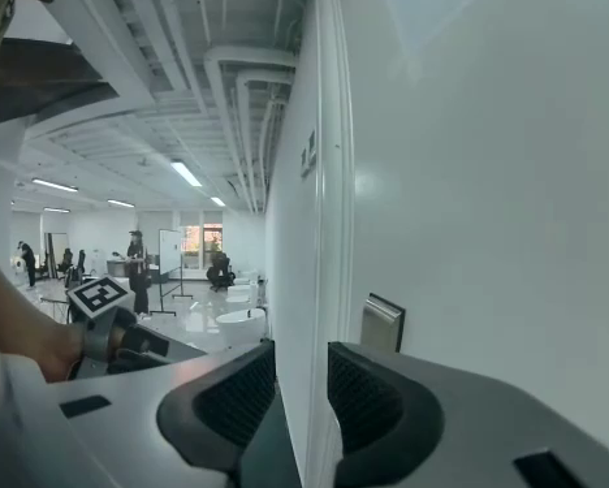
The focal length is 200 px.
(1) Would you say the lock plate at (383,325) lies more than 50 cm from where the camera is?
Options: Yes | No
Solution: No
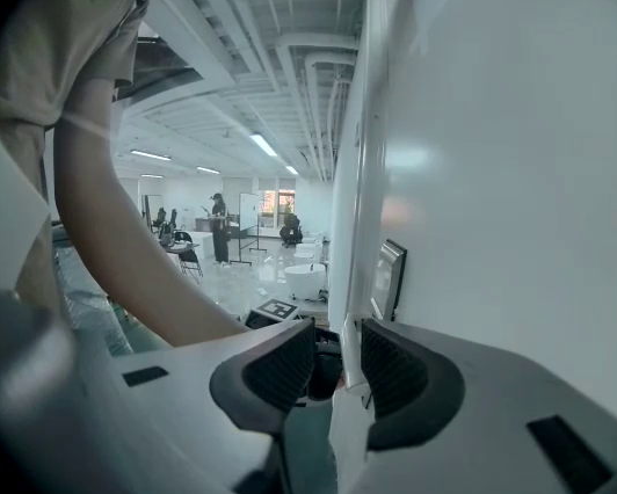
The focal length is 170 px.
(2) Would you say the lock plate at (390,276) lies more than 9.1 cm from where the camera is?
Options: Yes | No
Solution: Yes
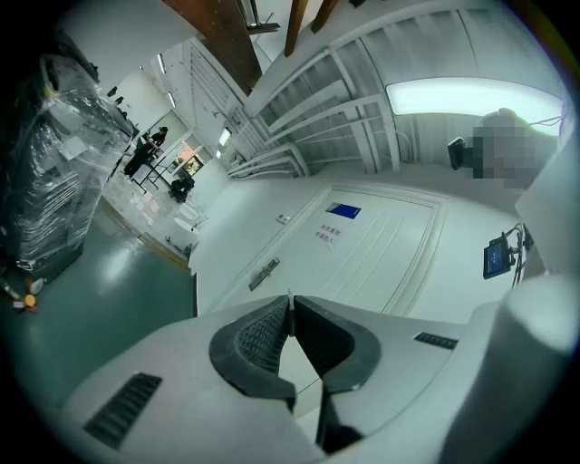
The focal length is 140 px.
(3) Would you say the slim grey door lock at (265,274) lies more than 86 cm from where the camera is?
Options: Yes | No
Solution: Yes
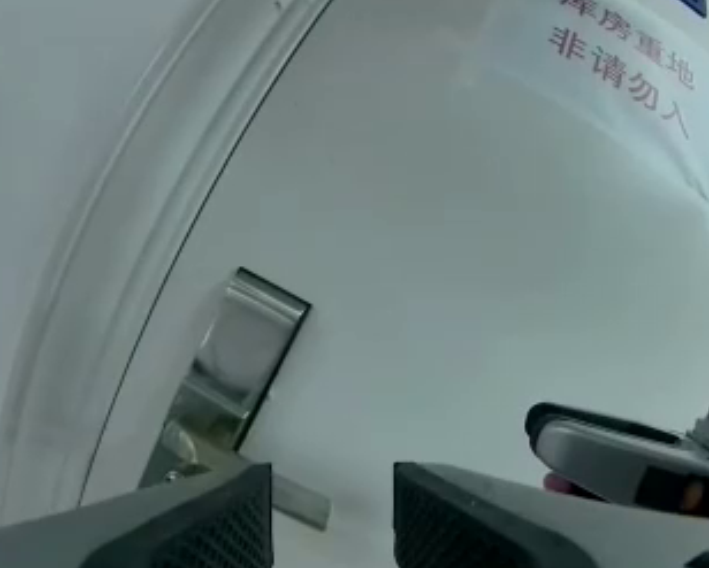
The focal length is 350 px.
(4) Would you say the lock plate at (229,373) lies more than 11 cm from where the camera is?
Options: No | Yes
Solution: Yes
